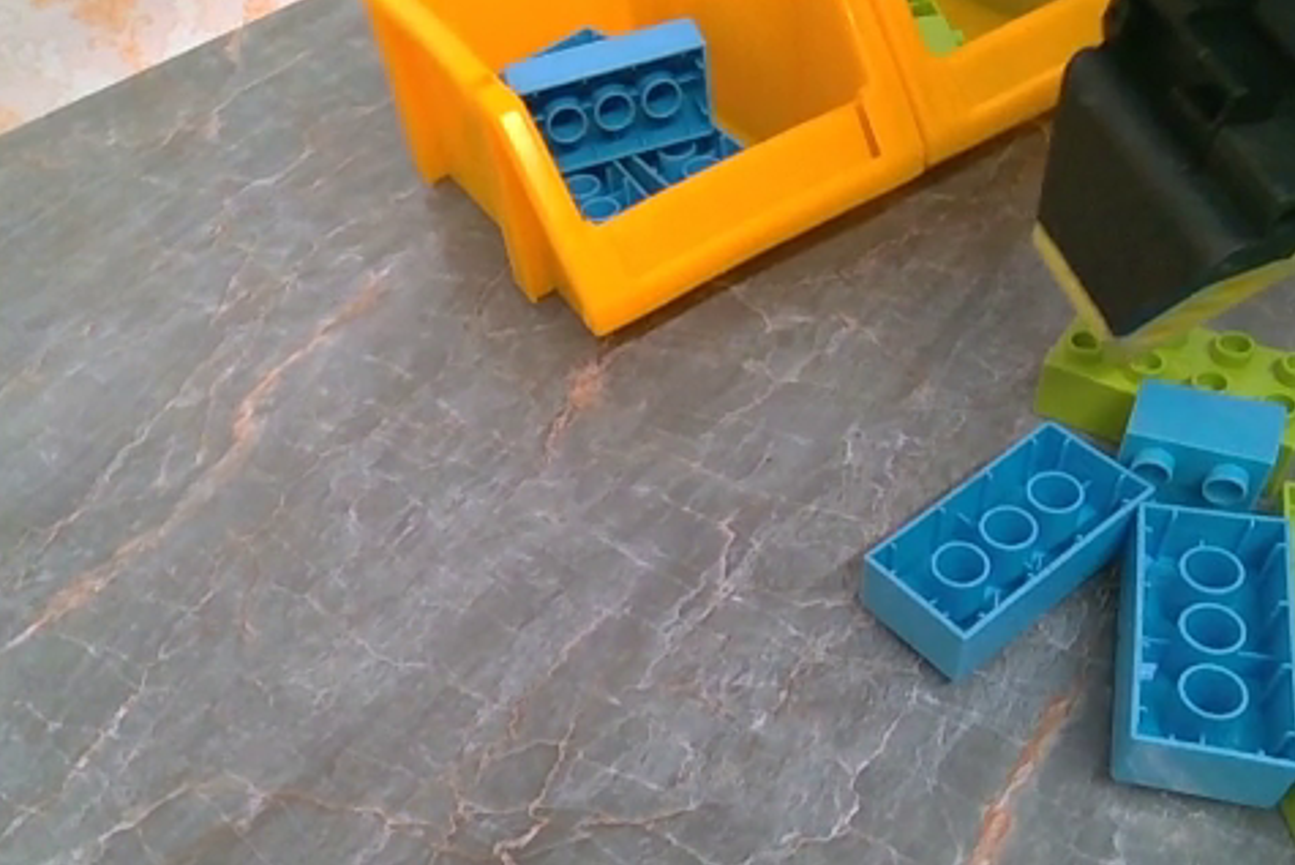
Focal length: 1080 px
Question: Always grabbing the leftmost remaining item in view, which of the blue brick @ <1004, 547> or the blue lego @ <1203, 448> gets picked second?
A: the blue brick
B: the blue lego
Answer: B

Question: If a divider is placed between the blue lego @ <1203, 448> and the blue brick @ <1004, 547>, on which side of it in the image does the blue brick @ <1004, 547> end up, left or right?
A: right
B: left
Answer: B

